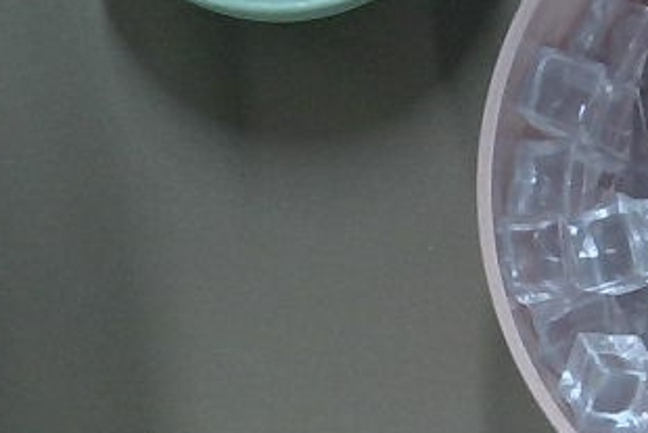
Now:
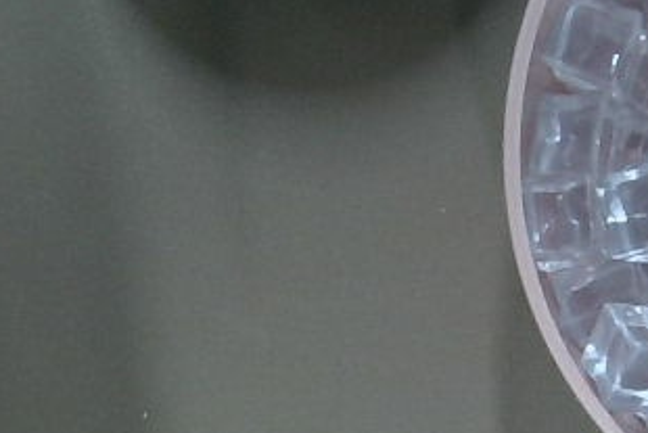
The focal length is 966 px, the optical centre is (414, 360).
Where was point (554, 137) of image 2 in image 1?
[531, 178]
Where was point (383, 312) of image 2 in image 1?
[376, 344]
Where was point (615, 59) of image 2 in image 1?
[582, 109]
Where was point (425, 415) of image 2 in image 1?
out of view
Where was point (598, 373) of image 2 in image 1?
[574, 398]
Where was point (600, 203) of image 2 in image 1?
[574, 240]
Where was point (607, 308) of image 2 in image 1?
[580, 337]
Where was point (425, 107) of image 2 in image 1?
[413, 152]
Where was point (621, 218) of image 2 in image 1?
[593, 254]
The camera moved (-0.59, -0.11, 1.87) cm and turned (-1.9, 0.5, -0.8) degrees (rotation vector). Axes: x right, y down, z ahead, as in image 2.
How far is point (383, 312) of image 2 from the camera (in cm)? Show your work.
In image 1: (376, 344)
Lens distortion: small
Corrected for the turn = (376, 344) rotated by (1.9, -0.5, 0.8) degrees = (368, 311)
Disparity in x = 368 - 383 = -15 px
Pixels from centre = 368 - 414 = -46 px
Depth = (focal length · move right - pixels from centre · move ahead) / disparity = (966 · (-0.59) - (-46) · 1.87) / (-15) = (-569.94 - (-86.02)) / (-15) = -483.92 / (-15) = 32.3 cm
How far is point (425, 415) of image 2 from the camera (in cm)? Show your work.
In image 1: out of view, so can't triangulate
Depth ≈ 31.7 cm
